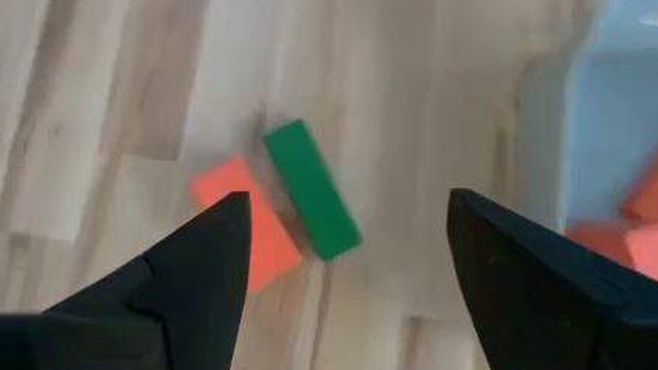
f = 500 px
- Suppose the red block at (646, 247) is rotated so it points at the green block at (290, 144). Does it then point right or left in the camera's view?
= left
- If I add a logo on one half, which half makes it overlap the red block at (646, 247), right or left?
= right
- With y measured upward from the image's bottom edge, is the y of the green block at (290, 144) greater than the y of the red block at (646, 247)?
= yes
